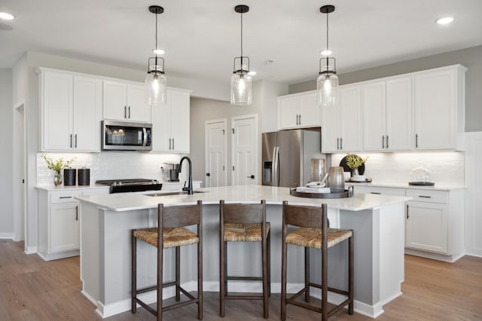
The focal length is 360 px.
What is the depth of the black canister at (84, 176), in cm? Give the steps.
Opposite edges: (83, 168), (83, 186)
Physical size ~ 24.7 cm
Apparent size = 186 - 168 = 18 px
Distance from the camera = focal length * physical size / apparent size = 360 * 24.7 / 18 = 494.0 cm
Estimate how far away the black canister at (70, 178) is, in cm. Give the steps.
Opposite edges: (69, 168), (69, 186)
Physical size ~ 24.4 cm
Apparent size = 186 - 168 = 18 px
Distance from the camera = focal length * physical size / apparent size = 360 * 24.4 / 18 = 488.0 cm
